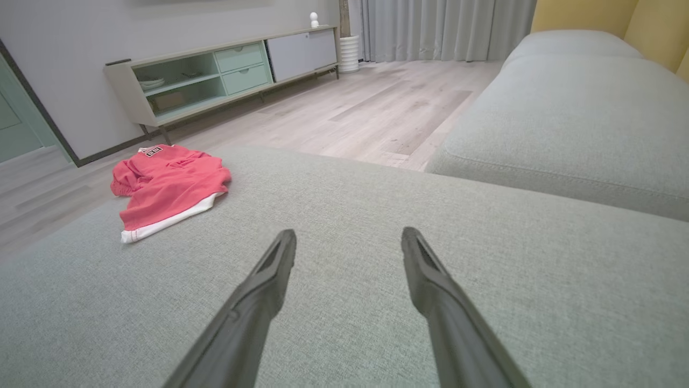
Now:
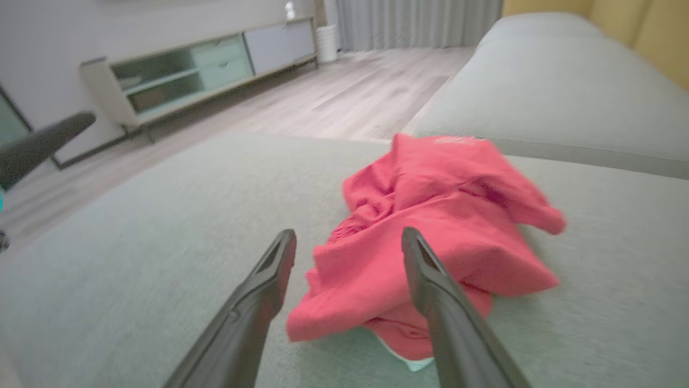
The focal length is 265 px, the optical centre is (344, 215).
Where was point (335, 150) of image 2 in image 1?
[343, 174]
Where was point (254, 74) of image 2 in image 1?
[274, 81]
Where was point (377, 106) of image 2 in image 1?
[396, 119]
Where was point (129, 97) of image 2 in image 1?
[150, 98]
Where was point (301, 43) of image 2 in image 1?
[323, 52]
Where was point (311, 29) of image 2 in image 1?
[334, 39]
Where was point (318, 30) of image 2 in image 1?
[341, 40]
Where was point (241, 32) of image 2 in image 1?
[264, 40]
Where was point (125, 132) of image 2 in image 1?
[144, 133]
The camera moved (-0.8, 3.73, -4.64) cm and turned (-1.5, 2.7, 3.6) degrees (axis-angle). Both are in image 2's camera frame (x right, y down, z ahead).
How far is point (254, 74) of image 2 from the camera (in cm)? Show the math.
Same point in image 1: (274, 81)
Lens distortion: small
With the camera's turn undone = (274, 81) rotated by (1.5, -2.7, -3.6) degrees = (251, 75)
Disparity in x = 251 - 254 = -3 px, too small to triangulate
Depth ~ 218.4 cm
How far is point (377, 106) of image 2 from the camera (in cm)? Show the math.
Same point in image 1: (396, 119)
Lens distortion: small
With the camera's turn undone = (396, 119) rotated by (1.5, -2.7, -3.6) degrees = (377, 109)
Disparity in y = 109 - 106 = 3 px, too small to triangulate
Depth ~ 168.8 cm
